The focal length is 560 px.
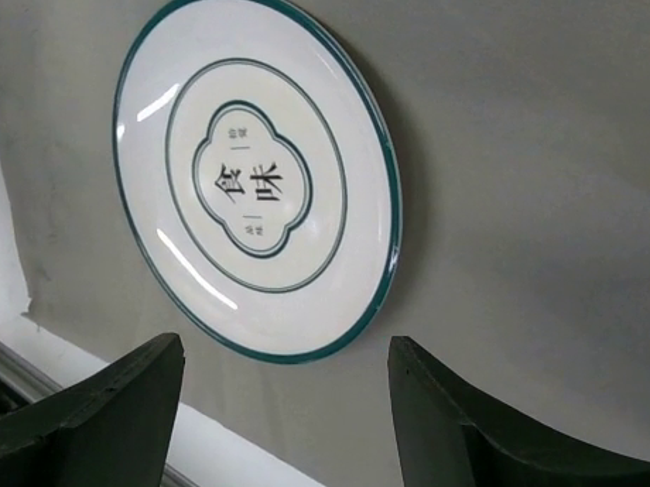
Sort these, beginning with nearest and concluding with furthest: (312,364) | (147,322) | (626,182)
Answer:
(626,182) → (312,364) → (147,322)

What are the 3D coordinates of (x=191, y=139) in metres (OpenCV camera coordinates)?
(-0.070, -0.054, 0.291)

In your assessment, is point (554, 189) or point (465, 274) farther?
point (465, 274)

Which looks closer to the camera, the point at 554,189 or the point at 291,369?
the point at 554,189

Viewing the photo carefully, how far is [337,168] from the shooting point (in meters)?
0.244

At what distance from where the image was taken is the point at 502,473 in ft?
0.205

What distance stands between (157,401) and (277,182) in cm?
16.0

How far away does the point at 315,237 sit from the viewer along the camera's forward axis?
0.864 feet

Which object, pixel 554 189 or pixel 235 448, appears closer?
pixel 554 189

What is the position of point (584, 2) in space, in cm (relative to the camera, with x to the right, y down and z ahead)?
(7.8, -7.3, 17.4)

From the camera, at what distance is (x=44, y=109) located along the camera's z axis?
0.364 metres

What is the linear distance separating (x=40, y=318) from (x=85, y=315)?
0.044 meters

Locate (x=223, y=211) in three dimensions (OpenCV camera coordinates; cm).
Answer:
(-5.4, -1.7, 29.4)

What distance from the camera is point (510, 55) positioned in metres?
0.191

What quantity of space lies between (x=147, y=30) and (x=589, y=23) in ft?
0.634

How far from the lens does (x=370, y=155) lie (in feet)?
0.737

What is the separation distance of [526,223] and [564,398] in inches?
2.82

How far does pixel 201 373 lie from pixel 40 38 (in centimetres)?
23.2

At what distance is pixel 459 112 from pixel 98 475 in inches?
6.72

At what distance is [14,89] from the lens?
369 millimetres

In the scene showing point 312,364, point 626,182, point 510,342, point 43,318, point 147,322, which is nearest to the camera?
point 626,182

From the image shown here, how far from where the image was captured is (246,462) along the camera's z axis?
1.224 feet

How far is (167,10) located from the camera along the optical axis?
0.257 metres
